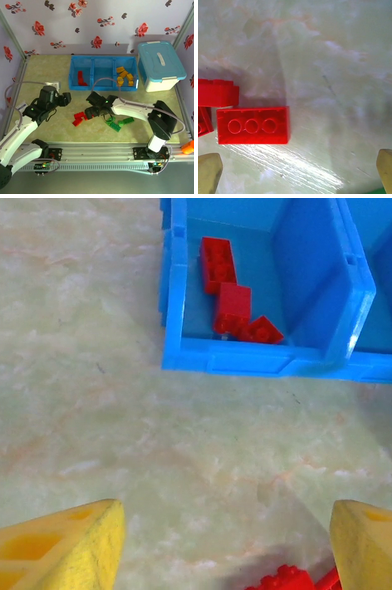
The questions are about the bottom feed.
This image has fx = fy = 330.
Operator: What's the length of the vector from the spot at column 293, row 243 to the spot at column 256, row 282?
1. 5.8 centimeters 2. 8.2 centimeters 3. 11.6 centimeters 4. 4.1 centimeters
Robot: 1
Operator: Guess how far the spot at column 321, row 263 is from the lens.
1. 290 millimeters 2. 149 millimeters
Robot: 1
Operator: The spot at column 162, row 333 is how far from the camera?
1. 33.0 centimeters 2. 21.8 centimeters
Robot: 1
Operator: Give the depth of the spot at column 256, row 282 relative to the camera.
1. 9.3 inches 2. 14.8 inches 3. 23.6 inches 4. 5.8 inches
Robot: 2
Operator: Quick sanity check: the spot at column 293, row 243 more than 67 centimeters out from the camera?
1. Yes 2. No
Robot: 2
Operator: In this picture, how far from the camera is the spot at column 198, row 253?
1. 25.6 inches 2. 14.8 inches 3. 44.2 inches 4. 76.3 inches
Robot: 2
